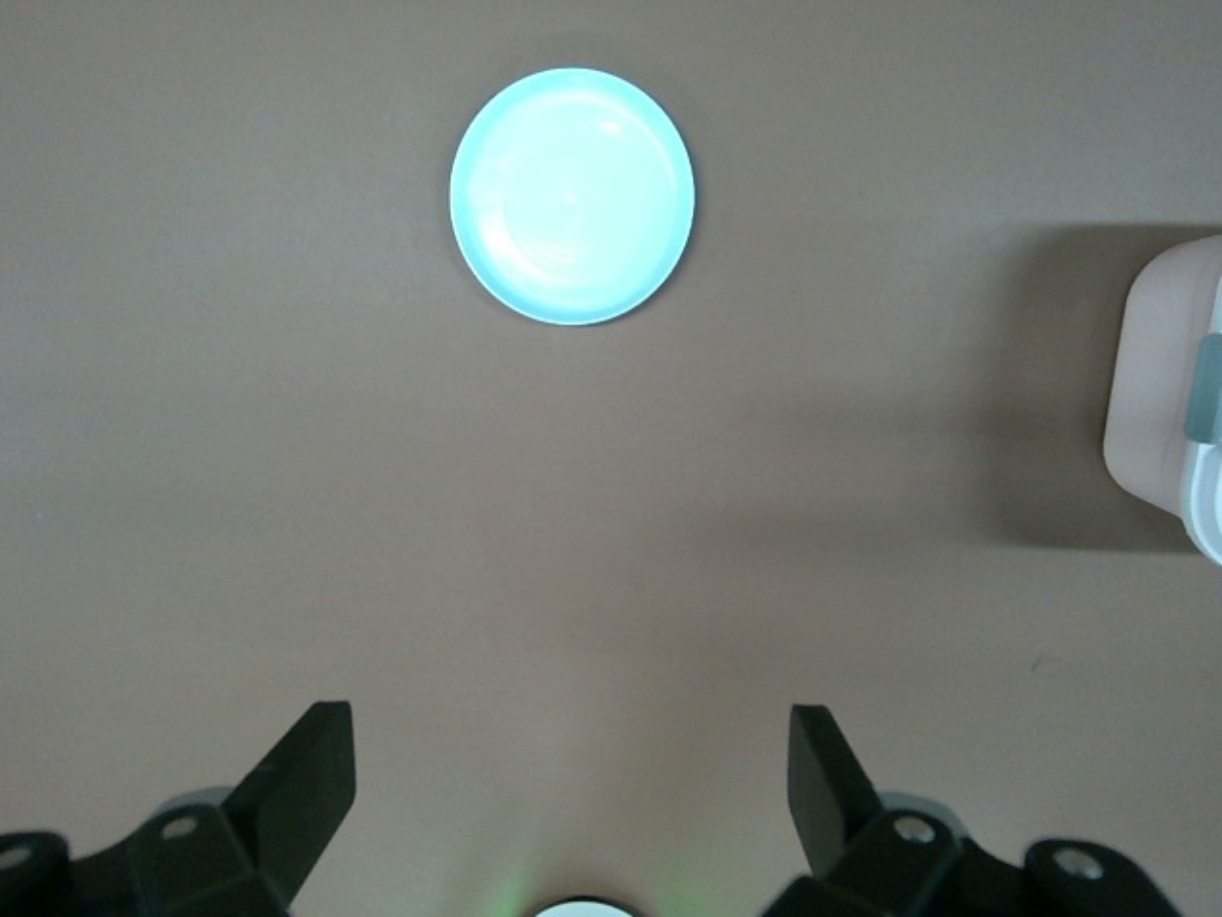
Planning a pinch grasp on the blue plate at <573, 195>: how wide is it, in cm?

18.4 centimetres

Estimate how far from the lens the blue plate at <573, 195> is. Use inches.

22.3 inches

